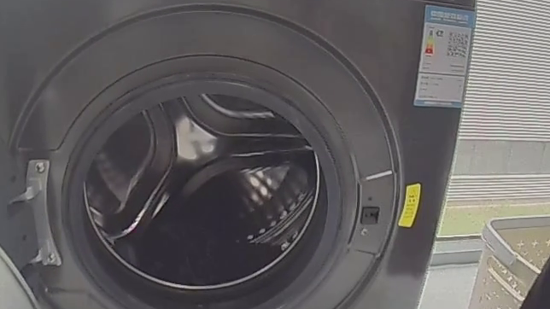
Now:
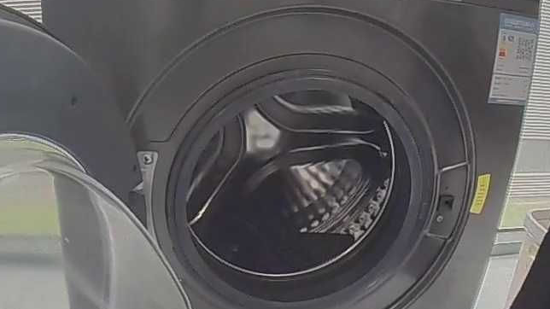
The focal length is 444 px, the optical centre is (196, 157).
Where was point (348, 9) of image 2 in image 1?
[244, 6]
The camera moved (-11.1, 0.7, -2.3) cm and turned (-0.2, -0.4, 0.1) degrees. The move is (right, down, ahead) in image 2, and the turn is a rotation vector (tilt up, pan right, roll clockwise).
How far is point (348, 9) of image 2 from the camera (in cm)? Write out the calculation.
In image 1: (244, 6)
Lens distortion: too large to triangulate
Depth ≈ 44.6 cm
